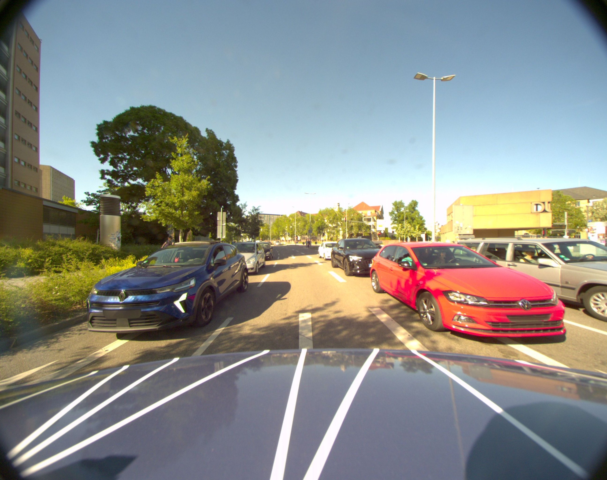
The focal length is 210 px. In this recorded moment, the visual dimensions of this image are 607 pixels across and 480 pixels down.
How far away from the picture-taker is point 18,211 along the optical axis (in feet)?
50.0

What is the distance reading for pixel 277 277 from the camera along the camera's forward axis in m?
9.93

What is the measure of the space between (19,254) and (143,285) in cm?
1089

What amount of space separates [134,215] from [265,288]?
39182 mm

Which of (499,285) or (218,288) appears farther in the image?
(218,288)

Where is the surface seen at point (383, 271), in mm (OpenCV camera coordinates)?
(1973, 730, 5352)

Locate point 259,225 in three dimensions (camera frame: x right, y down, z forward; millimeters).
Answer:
(-7114, -2597, 33356)

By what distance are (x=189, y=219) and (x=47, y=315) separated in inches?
240

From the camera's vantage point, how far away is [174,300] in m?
3.41

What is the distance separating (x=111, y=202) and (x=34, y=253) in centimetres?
462

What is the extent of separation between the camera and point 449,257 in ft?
15.9

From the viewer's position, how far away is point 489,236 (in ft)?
104

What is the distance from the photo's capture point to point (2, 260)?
838cm

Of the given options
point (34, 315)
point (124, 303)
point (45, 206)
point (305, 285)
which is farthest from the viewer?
point (45, 206)

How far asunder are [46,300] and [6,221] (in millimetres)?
17932

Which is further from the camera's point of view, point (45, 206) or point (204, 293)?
point (45, 206)

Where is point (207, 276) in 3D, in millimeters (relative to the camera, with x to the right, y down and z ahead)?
(-1989, 699, 4344)

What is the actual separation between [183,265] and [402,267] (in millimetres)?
5432

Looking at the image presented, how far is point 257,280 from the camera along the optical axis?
9.43 m

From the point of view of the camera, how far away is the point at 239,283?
627 centimetres

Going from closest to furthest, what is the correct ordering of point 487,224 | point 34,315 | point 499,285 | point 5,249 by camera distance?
point 499,285 < point 34,315 < point 5,249 < point 487,224

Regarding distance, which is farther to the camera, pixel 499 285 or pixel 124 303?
pixel 499 285

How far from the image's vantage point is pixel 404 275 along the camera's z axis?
4.08 metres
